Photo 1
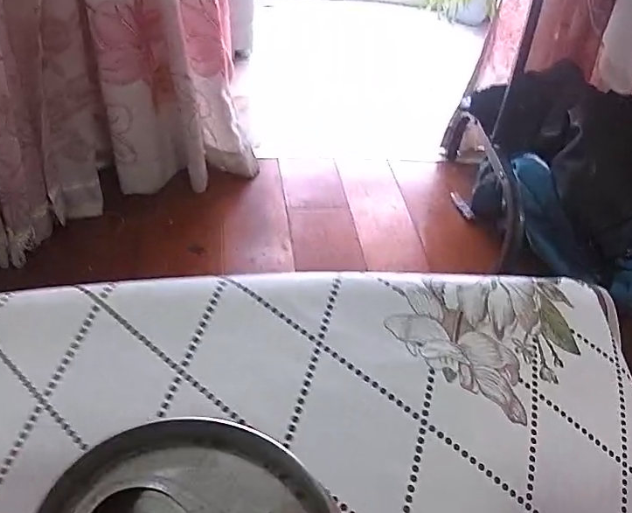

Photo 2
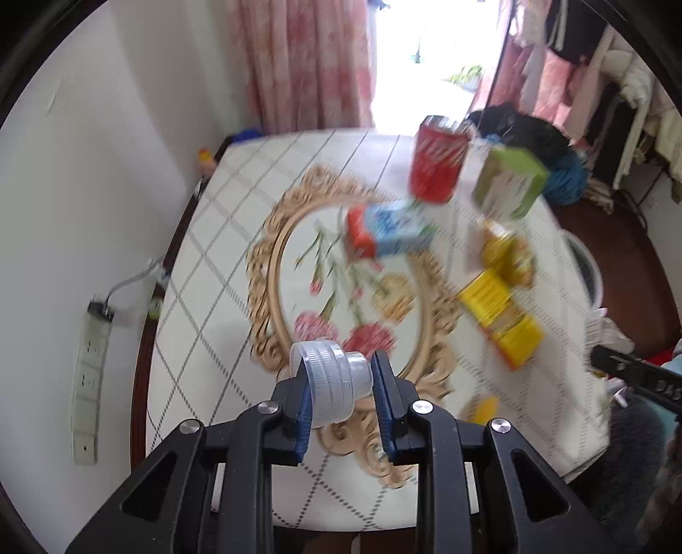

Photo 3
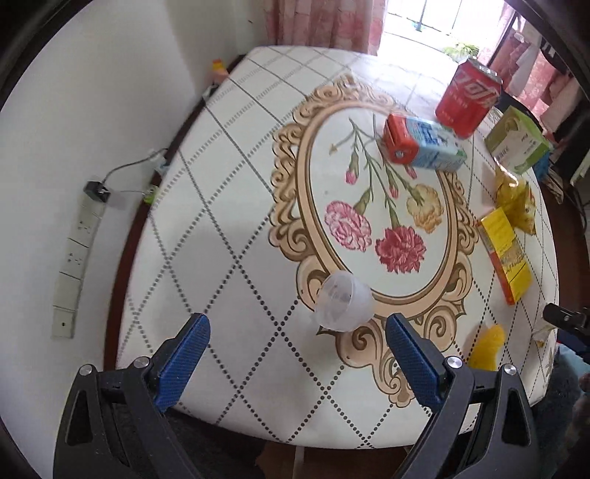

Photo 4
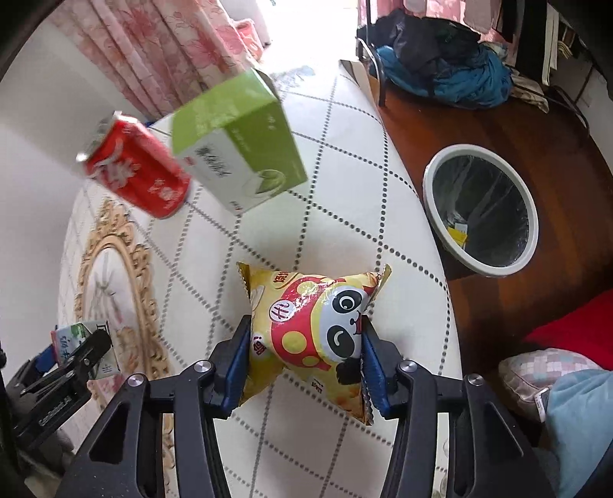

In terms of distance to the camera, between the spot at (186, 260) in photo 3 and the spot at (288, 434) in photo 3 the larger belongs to the spot at (186, 260) in photo 3.
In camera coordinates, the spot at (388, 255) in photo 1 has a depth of 970 millimeters.
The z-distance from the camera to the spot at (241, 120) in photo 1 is 1282 millimeters.
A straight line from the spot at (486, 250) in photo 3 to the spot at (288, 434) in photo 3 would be 258 millimeters long.
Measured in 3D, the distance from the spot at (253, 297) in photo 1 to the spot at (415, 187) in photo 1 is 913 millimeters.
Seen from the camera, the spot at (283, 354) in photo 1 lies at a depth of 252 millimeters.
